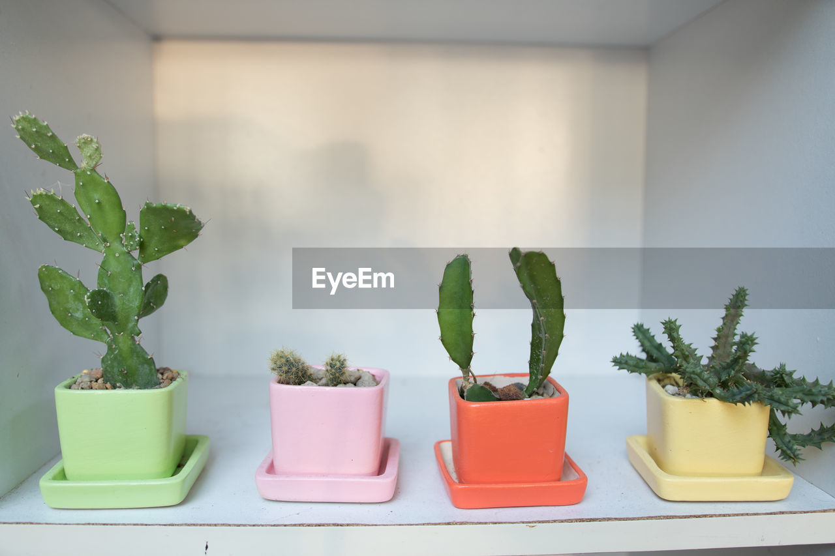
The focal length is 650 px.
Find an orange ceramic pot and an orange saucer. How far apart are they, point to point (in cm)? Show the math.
Orange ceramic pot: at (509, 437), depth ≈ 34.6 cm
Orange saucer: at (510, 490), depth ≈ 34.7 cm
Gap across the image ≈ 2.9 cm
Depth gap = 34.7 − 34.6 = 0.1 cm
Total distance = √(gap across the image² + depth gap²) = √(2.9² + 0.1²) = 2.9 cm
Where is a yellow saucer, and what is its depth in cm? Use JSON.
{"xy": [708, 486], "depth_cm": 35.5}
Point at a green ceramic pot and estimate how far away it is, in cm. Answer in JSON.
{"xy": [120, 431], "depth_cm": 34.6}
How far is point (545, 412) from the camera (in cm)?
34.5
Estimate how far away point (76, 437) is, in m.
0.346
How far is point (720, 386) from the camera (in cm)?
36.0
